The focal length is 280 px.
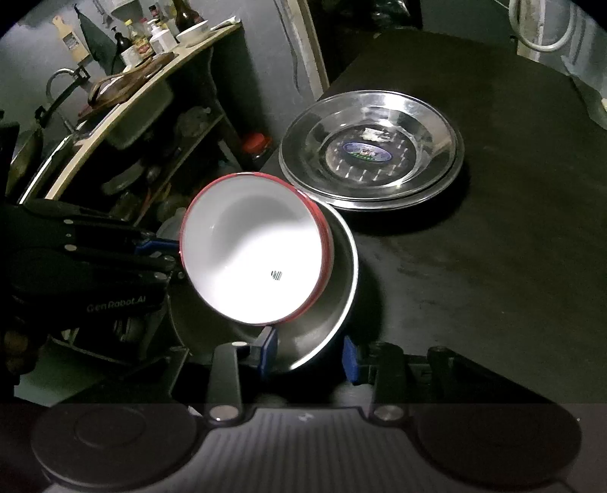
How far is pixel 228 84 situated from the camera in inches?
40.79

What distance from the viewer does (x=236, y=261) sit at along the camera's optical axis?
0.166m

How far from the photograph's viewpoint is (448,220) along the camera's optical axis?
21.0cm

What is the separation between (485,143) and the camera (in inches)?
9.33

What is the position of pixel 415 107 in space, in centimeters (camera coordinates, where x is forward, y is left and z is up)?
(23.7, -10.6, 15.6)

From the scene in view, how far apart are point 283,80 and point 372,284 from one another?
3.453 ft

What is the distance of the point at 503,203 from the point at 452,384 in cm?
21.3

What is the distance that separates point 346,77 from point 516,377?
1.356 feet

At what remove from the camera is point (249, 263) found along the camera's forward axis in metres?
0.167

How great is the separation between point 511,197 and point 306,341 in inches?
8.67

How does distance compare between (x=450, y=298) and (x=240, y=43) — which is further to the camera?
(x=240, y=43)

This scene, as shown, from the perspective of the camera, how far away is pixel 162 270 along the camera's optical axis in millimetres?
138

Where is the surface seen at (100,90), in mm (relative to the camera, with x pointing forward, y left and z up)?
(730, 842, 691)

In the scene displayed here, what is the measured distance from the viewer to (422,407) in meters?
0.054

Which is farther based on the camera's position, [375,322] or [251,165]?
[251,165]

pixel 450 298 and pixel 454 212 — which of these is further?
pixel 454 212

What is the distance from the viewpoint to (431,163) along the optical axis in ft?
0.698
